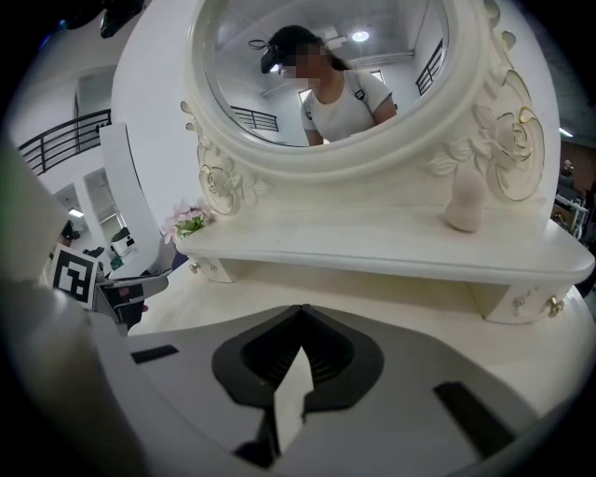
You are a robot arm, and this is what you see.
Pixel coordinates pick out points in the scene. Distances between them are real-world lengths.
Input: Please estimate how far the point at <339, 288> lies from the point at <274, 298>.
Output: The distance is about 9.8 cm.
Input: Checking: how far is the point at <421, 238> from my camera right now?
Output: Roughly 10.1 cm.
Input: Range to the point at <339, 288>?
Output: About 18.8 cm from the camera.
